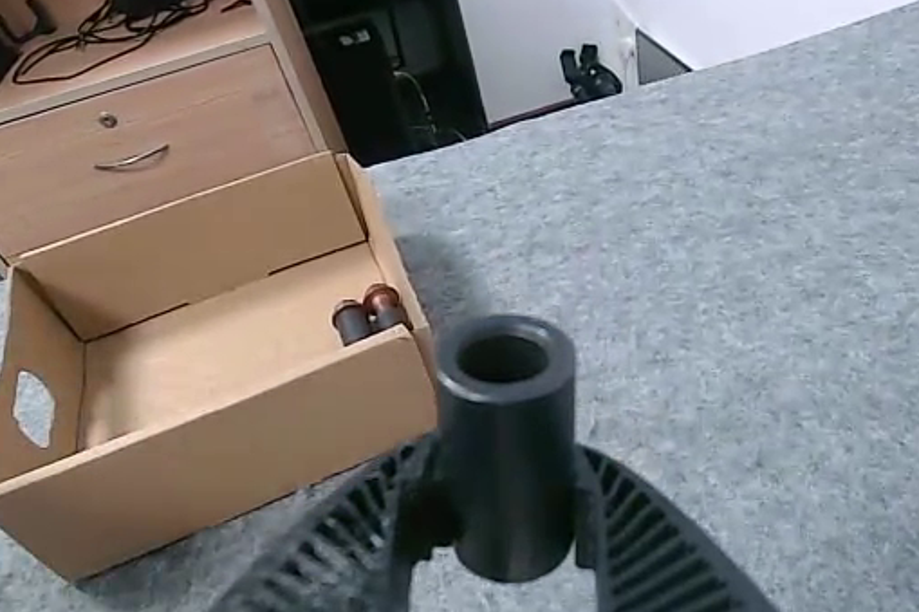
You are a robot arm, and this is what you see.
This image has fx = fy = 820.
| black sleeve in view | 1 |
